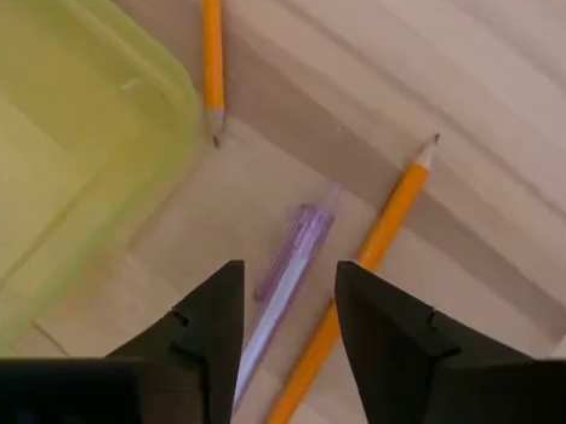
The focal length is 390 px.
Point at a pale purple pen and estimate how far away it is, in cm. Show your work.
Position in the image: (297, 253)
Edges: (259, 284), (290, 301)
Size in the image = √((290 - 259)² + (301 - 284)²) = 35 px
Real size ≈ 1.6 cm
Distance from the camera = focal length · real size / size in the image = 390 · 1.6 / 35 = 17.8 cm
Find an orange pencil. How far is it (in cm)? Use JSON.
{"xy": [386, 229], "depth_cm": 17.1}
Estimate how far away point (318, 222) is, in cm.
17.5
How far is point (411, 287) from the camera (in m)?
0.175
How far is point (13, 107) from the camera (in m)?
0.173
